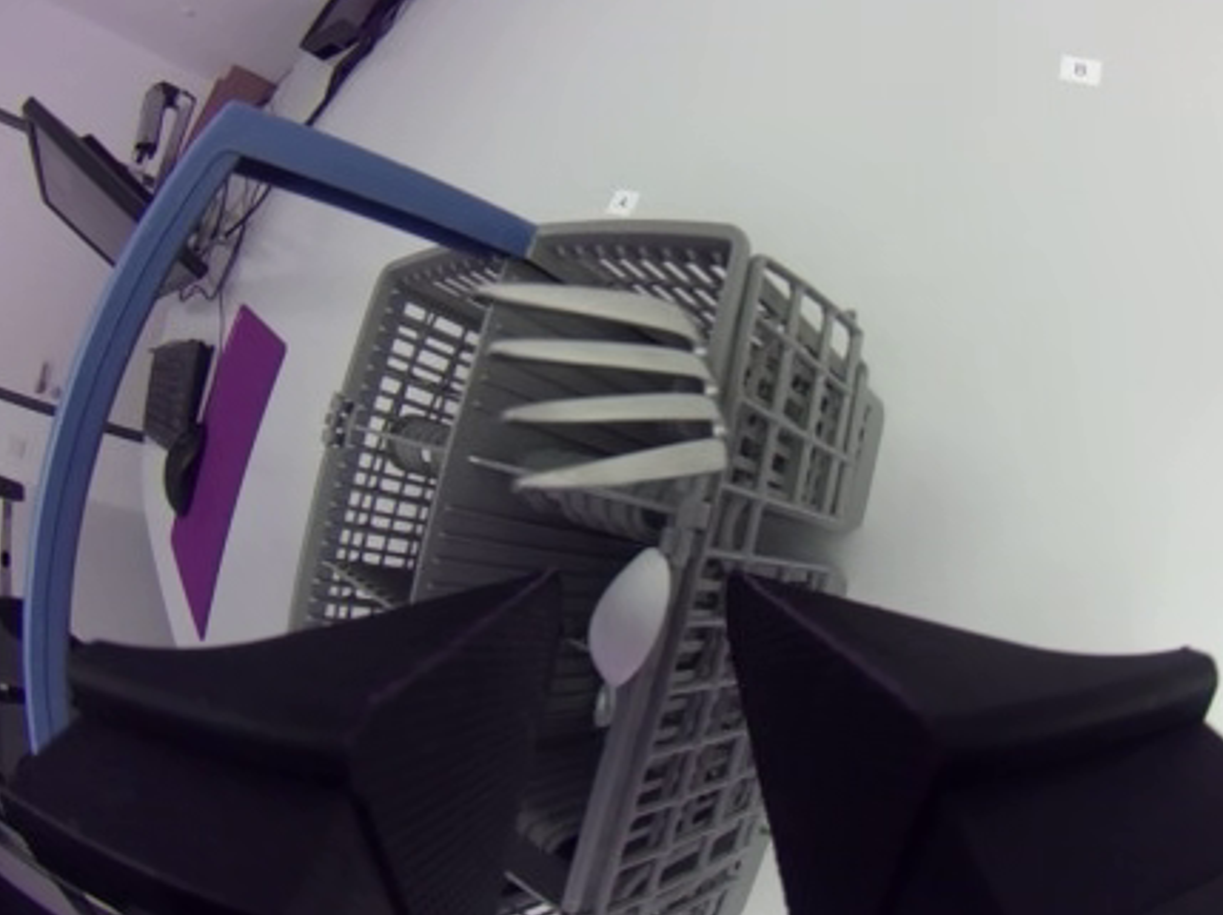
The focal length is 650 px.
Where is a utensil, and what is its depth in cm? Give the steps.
Position in the image: (631, 634)
Endpoints: (597, 608), (658, 638)
Size in pixels = sqrt((658 - 597)^2 + (638 - 608)^2) = 68 px
Real size: about 1.3 cm
Distance from the camera = focal length * real size / size in pixels = 650 * 1.3 / 68 = 12.4 cm
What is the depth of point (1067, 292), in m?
0.19
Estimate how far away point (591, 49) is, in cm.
39.0
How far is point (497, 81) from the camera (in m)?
0.46
